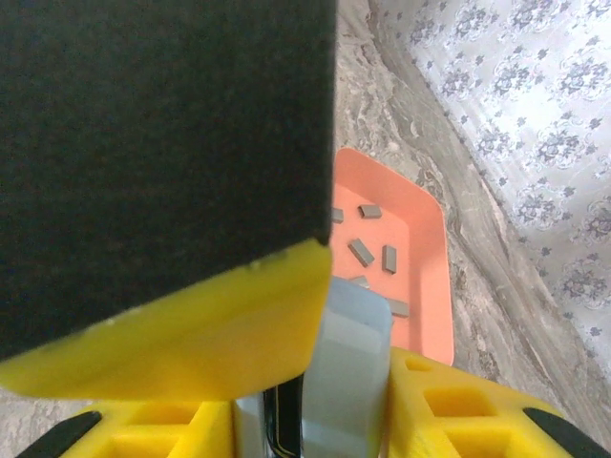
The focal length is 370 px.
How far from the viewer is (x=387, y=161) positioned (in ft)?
1.47

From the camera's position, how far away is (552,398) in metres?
0.40

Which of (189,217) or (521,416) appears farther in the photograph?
(521,416)

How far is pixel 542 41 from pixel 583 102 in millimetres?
101

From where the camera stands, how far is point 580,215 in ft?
1.57

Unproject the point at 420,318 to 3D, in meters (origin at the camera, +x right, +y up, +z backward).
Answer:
(0.102, -0.079, -0.332)

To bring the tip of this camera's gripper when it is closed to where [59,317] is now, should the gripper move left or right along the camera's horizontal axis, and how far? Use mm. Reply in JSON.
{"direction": "left", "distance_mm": 23}

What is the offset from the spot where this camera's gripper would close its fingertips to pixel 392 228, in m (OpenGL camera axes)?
(0.089, 0.036, -0.296)

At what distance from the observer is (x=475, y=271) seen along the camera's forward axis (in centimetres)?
43.4

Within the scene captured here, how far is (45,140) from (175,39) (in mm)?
13

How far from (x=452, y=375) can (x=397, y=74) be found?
57.7cm

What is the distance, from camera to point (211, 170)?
31 mm

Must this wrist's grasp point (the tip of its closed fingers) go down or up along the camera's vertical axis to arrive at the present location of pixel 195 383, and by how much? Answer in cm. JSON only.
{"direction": "up", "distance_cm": 1.7}

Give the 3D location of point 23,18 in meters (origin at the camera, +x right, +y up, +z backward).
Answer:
(-0.021, 0.016, -0.027)

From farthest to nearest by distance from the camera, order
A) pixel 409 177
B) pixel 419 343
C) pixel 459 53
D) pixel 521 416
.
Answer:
1. pixel 459 53
2. pixel 409 177
3. pixel 419 343
4. pixel 521 416

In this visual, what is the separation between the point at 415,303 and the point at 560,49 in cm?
39.9

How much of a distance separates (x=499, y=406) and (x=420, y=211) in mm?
339

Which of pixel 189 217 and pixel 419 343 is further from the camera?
pixel 419 343

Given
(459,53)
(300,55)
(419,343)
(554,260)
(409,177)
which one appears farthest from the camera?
(459,53)

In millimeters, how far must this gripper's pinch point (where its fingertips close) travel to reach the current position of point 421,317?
264

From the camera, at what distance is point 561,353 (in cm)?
44.6

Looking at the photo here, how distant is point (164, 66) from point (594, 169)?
575 mm

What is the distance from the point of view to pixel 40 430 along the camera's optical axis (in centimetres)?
18.3

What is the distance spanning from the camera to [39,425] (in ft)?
0.60

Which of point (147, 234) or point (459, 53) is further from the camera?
point (459, 53)

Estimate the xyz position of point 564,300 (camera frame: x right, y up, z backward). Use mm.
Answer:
(352, -97, -504)

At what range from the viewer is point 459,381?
2.89 inches
